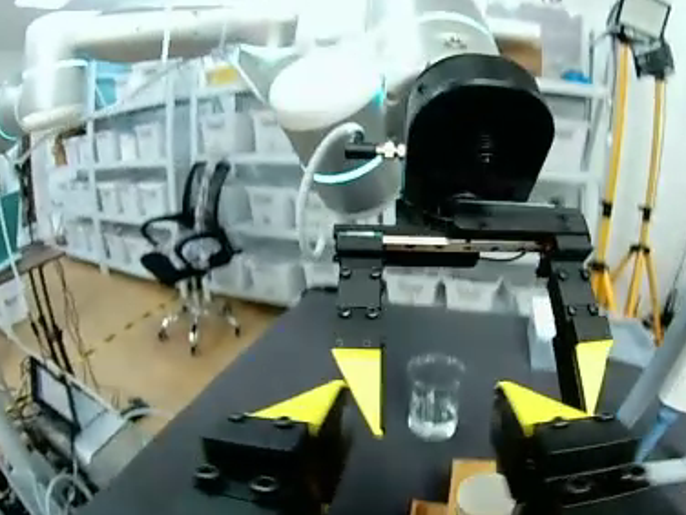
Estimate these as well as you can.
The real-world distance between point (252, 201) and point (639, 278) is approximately 216.8 cm.
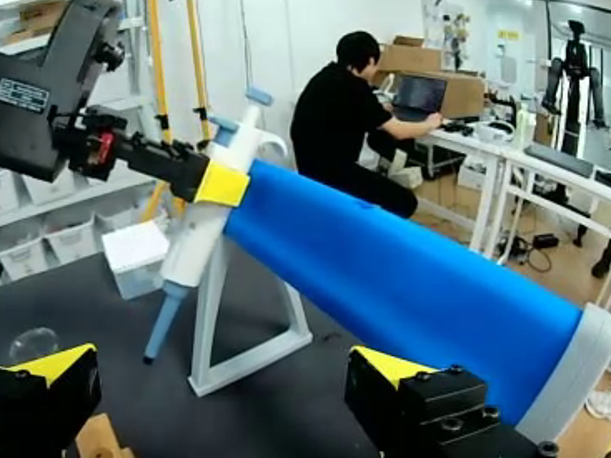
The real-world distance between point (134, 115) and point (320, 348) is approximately 203.7 cm.
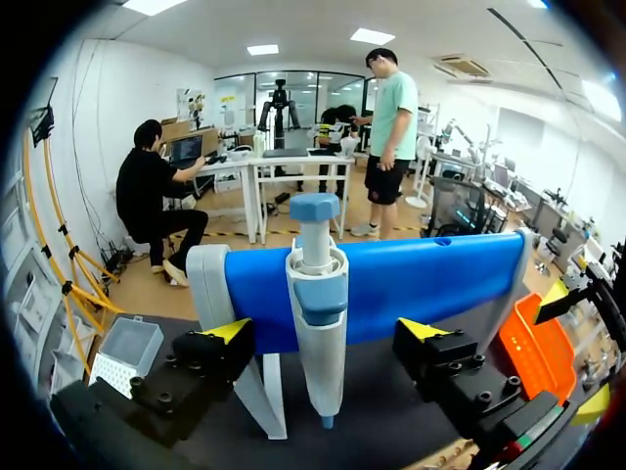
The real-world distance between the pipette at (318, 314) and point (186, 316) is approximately 149.5 cm.
